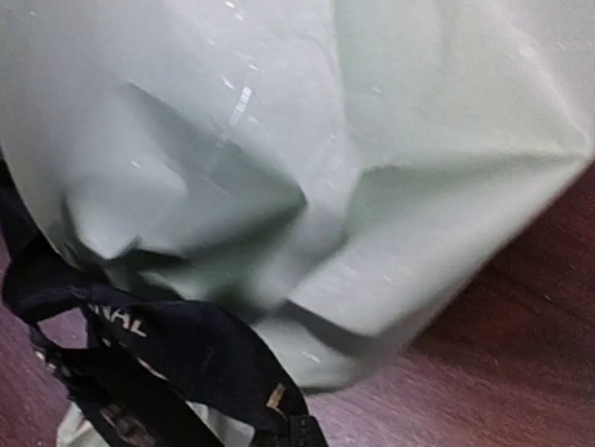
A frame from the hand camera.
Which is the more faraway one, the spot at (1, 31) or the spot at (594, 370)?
spot at (594, 370)
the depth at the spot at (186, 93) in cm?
15.6
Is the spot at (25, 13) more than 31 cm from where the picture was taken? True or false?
False
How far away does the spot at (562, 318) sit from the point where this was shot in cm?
15.6
